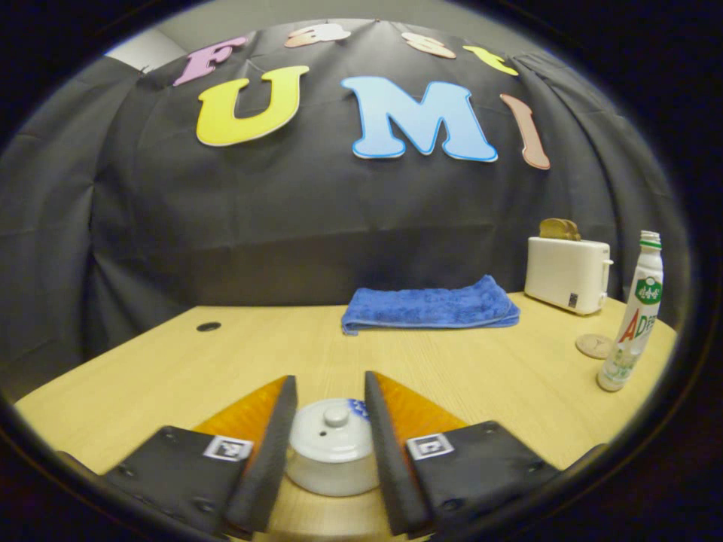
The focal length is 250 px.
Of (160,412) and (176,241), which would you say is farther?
(176,241)

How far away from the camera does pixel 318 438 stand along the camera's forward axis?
0.098 metres

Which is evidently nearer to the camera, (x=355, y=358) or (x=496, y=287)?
(x=355, y=358)

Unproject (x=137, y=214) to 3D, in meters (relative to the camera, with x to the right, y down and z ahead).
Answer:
(-0.665, -0.208, 0.472)

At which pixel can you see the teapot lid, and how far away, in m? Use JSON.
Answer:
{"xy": [331, 427], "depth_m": 0.106}

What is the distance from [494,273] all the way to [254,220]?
2.112ft

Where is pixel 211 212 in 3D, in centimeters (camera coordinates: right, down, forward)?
(-37.4, -17.4, 50.7)

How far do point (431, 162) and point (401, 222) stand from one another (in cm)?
19.6

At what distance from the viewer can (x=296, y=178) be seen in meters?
0.513

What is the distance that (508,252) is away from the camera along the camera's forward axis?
0.586 m

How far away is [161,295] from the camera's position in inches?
21.77

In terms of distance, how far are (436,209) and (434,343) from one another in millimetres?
353

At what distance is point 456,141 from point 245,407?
705mm

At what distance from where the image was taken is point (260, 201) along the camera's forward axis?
515mm

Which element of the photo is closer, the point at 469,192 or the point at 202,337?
the point at 202,337

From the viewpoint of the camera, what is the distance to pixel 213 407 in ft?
0.644

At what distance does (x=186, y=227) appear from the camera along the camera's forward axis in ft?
1.659

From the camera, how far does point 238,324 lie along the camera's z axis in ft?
1.551
